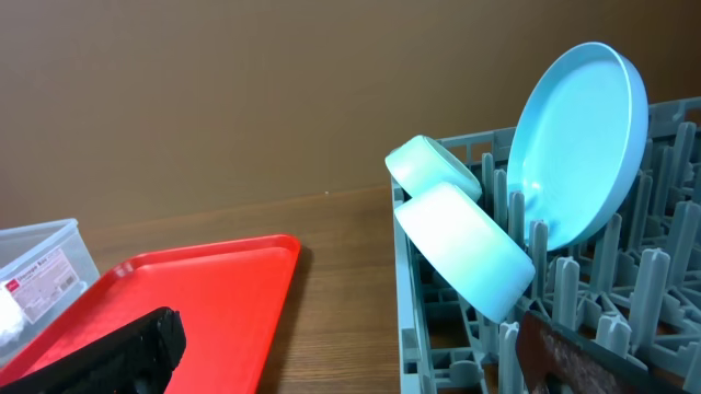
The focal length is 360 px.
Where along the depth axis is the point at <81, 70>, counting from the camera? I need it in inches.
23.1 in
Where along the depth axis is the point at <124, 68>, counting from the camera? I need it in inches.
22.8 in
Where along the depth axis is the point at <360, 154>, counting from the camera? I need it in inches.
24.2 in
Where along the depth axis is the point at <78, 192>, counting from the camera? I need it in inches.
27.2 in
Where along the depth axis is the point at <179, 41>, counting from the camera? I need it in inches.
21.8 in
